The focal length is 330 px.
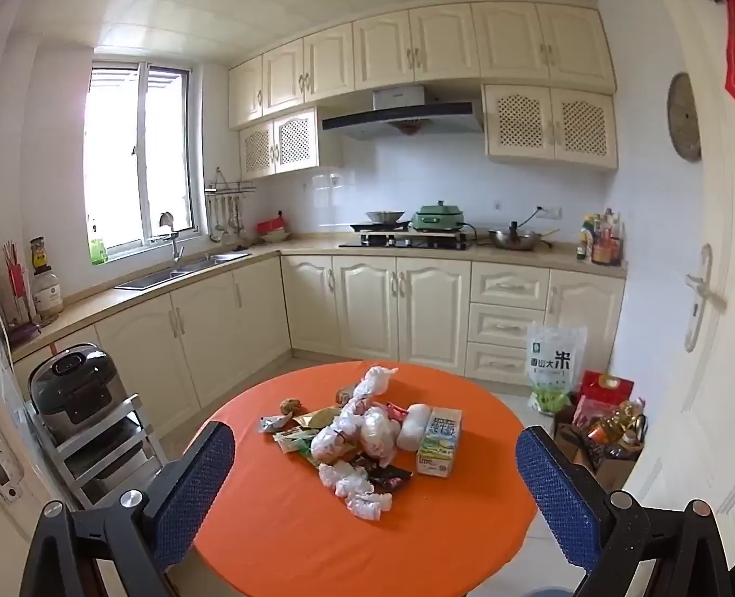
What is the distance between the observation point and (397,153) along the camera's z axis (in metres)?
2.293

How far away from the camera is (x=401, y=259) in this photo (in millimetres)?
1940

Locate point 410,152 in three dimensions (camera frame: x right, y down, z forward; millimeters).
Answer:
(296, -1032, 2250)

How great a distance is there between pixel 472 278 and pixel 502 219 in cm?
60.6

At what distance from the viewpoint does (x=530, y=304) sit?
1630mm

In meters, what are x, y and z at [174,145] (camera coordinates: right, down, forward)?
(-1.483, -1.207, 2.164)

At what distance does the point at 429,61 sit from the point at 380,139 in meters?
0.822

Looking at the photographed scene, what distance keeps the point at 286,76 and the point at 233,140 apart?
777 mm

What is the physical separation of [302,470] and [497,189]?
206.4 centimetres

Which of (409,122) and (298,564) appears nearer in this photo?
(298,564)

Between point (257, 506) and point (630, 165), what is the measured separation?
1.811 m

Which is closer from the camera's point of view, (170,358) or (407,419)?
(407,419)

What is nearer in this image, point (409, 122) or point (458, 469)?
point (458, 469)

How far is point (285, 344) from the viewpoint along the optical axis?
2544 mm

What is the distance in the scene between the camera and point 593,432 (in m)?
0.999

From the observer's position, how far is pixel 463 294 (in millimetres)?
1811

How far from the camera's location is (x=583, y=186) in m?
1.742

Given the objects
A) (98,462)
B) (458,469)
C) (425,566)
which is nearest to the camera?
(425,566)

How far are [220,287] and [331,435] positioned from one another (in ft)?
5.619

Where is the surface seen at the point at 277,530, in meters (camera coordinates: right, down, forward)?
(-0.121, 0.304, 0.366)

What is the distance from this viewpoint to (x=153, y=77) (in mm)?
1814

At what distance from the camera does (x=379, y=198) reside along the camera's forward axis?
8.075ft

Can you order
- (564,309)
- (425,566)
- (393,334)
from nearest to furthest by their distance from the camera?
(425,566), (564,309), (393,334)
